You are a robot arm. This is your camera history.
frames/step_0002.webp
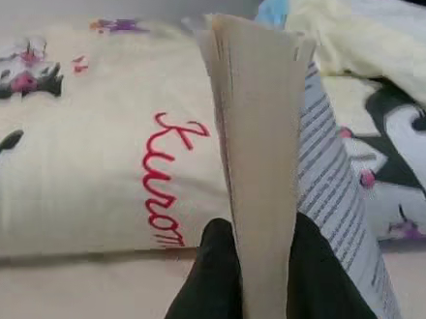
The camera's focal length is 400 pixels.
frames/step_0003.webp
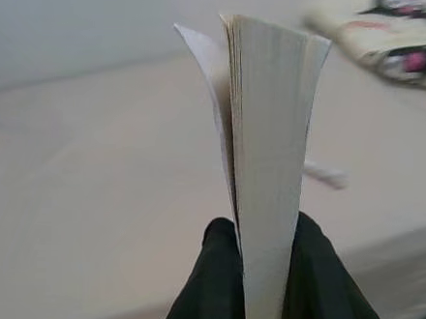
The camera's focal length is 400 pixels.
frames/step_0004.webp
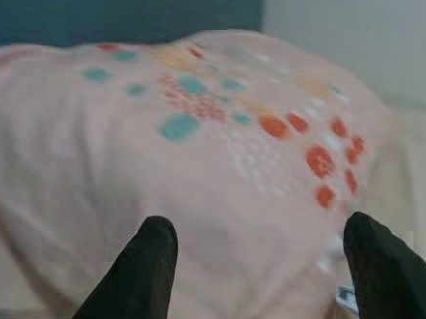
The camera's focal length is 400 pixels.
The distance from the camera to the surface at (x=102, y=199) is 27.5 centimeters.
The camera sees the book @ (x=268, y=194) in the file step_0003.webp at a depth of 7.8 centimeters.
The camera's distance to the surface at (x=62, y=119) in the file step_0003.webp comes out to 100.2 centimeters.
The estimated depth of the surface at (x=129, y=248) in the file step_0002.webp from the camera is 31.5 centimeters.
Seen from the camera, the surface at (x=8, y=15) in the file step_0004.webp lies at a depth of 36.8 centimeters.
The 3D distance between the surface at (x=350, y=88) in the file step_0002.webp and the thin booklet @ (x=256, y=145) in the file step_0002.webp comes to 24.8 centimeters.
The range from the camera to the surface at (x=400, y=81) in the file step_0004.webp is 89.1 centimeters.
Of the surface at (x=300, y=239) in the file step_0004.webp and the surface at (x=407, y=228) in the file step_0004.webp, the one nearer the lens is the surface at (x=300, y=239) in the file step_0004.webp.
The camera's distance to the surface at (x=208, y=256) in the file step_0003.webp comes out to 7.2 centimeters.
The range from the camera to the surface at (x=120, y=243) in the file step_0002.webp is 30.7 centimeters.
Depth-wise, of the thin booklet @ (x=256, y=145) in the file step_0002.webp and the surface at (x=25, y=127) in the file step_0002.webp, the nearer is the thin booklet @ (x=256, y=145) in the file step_0002.webp.
